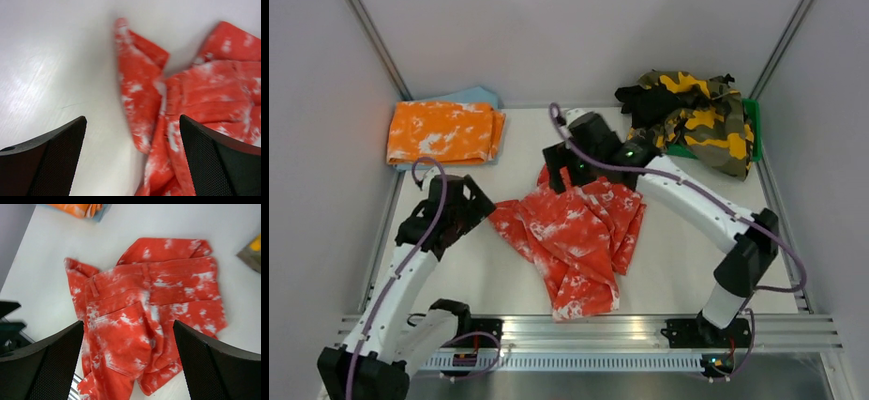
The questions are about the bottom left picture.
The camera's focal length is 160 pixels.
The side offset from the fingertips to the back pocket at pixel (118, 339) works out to 2.5 cm to the left.
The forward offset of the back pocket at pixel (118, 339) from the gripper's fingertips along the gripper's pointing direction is 11.0 cm.
